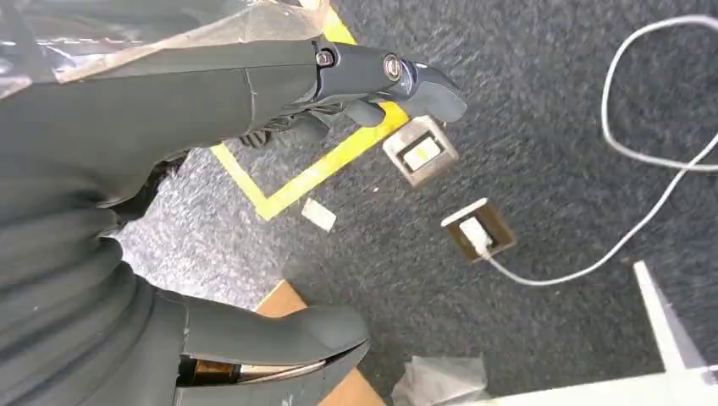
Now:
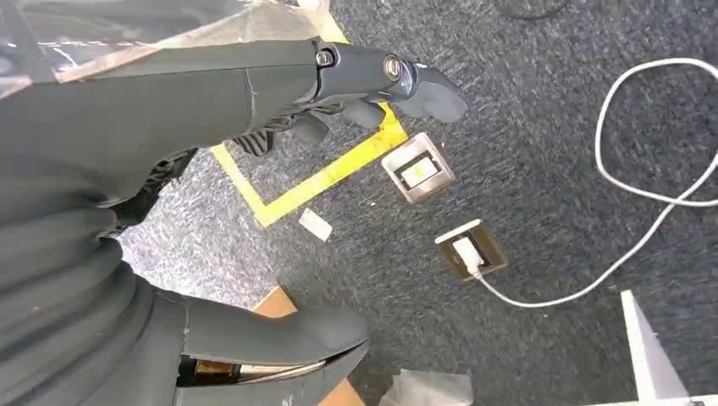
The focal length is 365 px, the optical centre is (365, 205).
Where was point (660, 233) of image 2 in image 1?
[672, 200]
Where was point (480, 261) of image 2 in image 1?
[488, 241]
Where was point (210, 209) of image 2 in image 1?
[210, 206]
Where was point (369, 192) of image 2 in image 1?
[372, 177]
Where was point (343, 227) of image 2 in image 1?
[346, 216]
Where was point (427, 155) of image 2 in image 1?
[429, 135]
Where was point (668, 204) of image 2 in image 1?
[679, 170]
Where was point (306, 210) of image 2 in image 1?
[308, 200]
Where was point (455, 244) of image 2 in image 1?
[462, 226]
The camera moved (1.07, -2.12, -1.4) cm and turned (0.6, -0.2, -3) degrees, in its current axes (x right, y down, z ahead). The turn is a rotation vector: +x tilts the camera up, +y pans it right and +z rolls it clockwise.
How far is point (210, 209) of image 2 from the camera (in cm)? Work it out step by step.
Match in image 1: (210, 206)
Lens distortion: small
Without the rotation = (210, 206) rotated by (-0.6, 0.2, 3) degrees = (212, 202)
Disparity in y = 202 - 209 = -7 px, too small to triangulate
Depth by eye ≈ 104.7 cm
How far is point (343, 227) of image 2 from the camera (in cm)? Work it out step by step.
Match in image 1: (346, 216)
Lens distortion: small
Without the rotation = (346, 216) rotated by (-0.6, 0.2, 3) degrees = (347, 219)
Disparity in y = 219 - 227 = -8 px, too small to triangulate
Depth by eye ≈ 87.6 cm
